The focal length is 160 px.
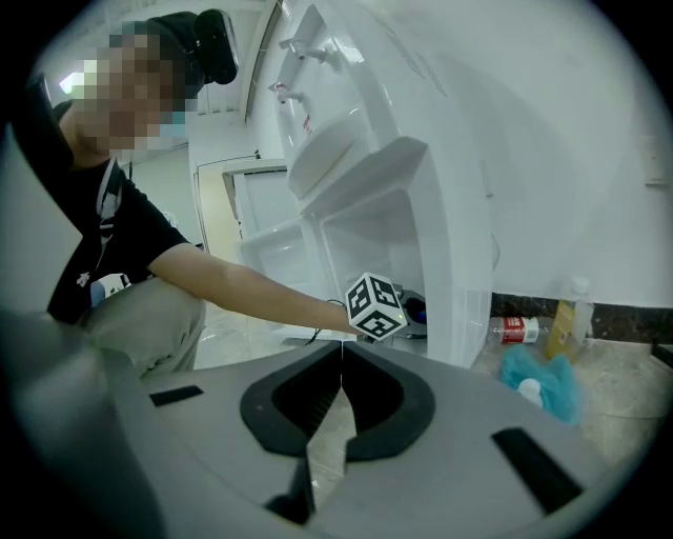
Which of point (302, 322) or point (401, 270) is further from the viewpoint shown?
point (401, 270)

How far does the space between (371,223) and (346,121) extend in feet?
0.91

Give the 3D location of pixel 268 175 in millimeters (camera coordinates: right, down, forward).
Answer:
(-378, -488, 750)

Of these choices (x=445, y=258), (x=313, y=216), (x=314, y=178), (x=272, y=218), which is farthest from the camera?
(x=272, y=218)

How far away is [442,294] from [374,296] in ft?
0.32

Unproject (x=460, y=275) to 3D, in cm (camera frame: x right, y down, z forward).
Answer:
(12.4, 1.0, 13.9)

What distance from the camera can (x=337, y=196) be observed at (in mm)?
230

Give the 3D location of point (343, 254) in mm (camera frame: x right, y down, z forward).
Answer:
(12, -29, 395)

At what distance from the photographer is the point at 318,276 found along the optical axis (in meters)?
0.39

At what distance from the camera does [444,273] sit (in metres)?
0.15

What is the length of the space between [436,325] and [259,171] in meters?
0.95

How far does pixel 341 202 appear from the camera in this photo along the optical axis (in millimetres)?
248

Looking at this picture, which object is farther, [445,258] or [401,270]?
[401,270]

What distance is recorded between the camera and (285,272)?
1.527 feet

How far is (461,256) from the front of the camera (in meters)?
0.14

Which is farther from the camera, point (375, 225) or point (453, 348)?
point (375, 225)

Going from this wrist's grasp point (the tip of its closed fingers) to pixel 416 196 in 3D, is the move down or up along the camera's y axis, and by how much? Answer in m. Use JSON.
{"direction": "up", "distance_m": 0.125}

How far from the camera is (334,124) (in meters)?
0.13

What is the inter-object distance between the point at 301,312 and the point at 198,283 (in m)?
0.19

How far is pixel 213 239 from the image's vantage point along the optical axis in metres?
1.68

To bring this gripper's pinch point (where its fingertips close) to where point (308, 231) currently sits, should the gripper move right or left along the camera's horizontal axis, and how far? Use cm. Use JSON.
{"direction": "left", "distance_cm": 6.4}

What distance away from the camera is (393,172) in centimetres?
14.9

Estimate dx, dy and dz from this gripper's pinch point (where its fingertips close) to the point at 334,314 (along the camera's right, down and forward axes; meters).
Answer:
(0.000, 0.038, 0.182)

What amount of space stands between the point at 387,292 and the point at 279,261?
33.7 cm

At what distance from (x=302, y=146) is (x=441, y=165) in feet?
0.52

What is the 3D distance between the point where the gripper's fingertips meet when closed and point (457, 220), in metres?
0.16

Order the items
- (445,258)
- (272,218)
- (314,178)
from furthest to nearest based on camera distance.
(272,218) > (314,178) > (445,258)
